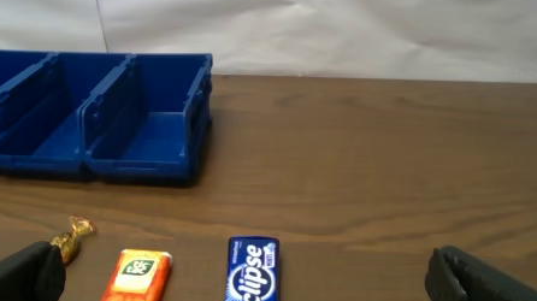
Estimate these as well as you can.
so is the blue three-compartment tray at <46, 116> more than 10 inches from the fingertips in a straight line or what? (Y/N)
Y
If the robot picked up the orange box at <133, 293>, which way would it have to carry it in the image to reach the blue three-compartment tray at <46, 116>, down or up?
up
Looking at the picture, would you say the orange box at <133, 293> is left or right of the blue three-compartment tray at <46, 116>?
right
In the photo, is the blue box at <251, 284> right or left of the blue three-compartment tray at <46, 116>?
right
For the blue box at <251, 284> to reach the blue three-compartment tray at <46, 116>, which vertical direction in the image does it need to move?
up
